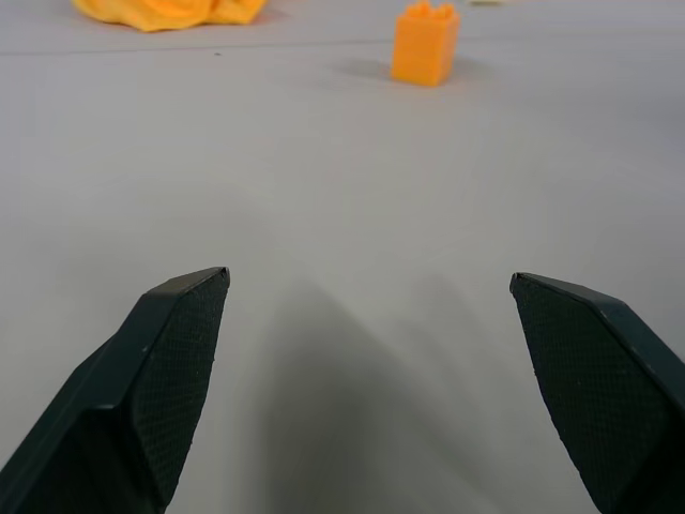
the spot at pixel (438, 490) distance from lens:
3.4 in
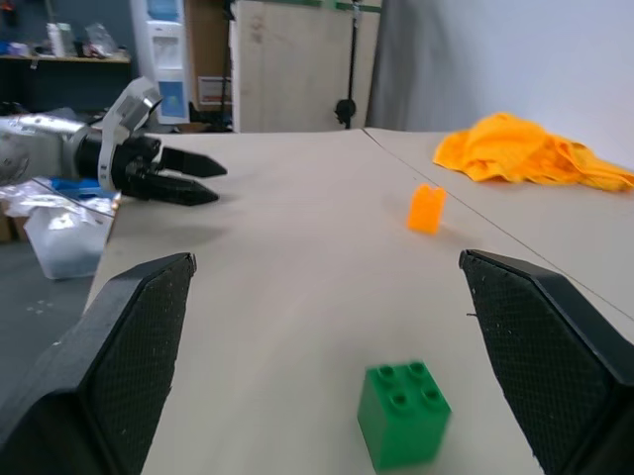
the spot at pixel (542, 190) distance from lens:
21.9 in
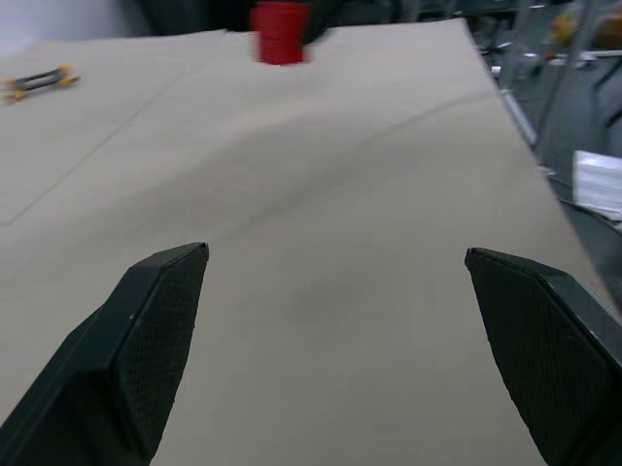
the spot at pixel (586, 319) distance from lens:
2.5 in
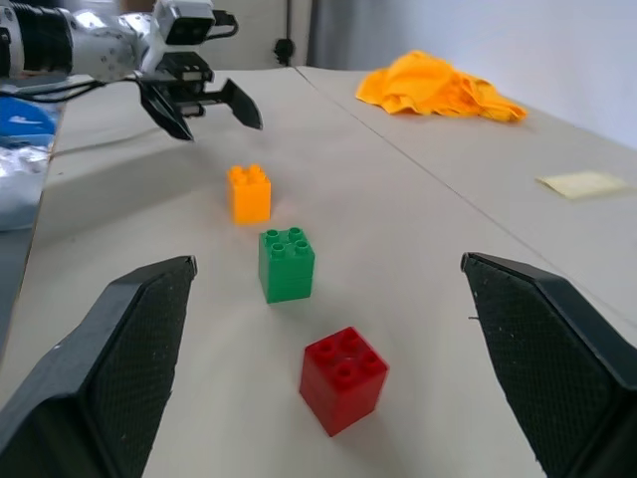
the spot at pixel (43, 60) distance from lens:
12.6 in
